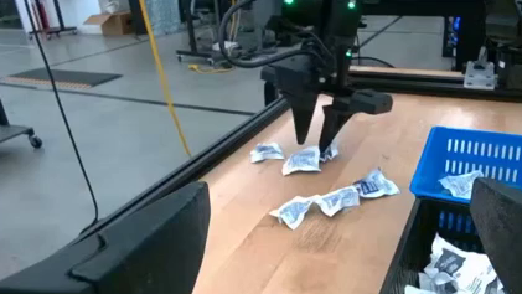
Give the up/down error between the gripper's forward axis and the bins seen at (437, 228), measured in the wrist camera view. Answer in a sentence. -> The vertical component of the bins seen at (437, 228)'s offset from the gripper axis, in the wrist image, is 0.148 m down.
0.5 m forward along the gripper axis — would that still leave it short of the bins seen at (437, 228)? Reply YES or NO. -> NO
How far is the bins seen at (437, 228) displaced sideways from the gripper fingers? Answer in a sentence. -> Compared with the fingertips, the bins seen at (437, 228) sit off to the side by 0.106 m right.
